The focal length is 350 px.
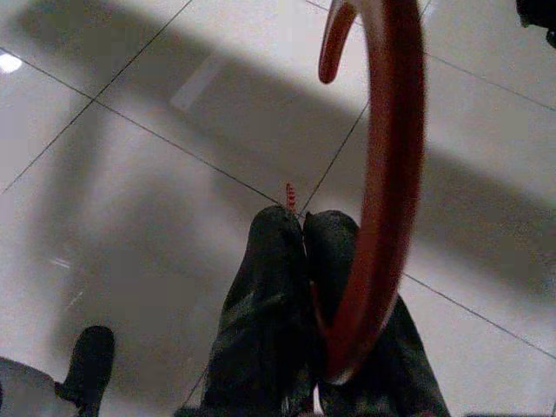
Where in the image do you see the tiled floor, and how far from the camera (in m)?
(130,130), 0.821 m

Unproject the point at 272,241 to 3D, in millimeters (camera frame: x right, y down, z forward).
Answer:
(-1, 8, 74)

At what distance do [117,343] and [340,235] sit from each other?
2.237 feet

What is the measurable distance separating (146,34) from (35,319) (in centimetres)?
72.2

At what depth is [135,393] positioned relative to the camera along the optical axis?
605 millimetres

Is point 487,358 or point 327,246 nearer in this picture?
point 327,246

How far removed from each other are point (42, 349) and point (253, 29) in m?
0.85

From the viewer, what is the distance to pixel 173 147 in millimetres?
802

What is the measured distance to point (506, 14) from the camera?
0.91 metres

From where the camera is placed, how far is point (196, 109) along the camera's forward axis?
2.758 feet

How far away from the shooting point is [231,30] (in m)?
0.91

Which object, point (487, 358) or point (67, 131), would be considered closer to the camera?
point (487, 358)

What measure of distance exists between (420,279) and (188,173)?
0.53 m

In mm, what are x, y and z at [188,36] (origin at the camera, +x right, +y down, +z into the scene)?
(-235, -441, 913)

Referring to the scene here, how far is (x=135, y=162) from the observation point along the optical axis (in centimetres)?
79.1

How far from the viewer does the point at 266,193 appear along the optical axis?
75.2 cm

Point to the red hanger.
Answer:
[382, 183]

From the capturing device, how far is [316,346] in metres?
0.06

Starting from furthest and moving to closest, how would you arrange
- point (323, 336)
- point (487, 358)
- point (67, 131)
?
1. point (67, 131)
2. point (487, 358)
3. point (323, 336)
